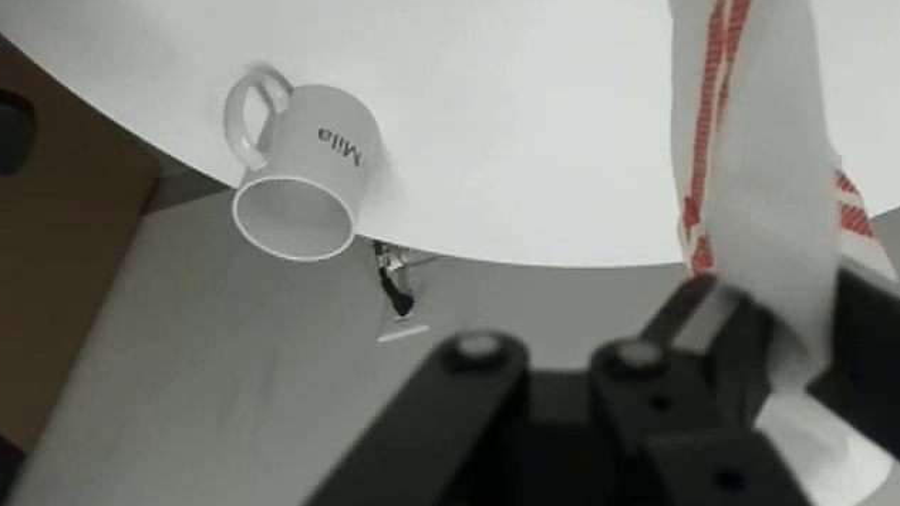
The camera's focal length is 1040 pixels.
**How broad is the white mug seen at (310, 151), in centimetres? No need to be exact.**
9 centimetres

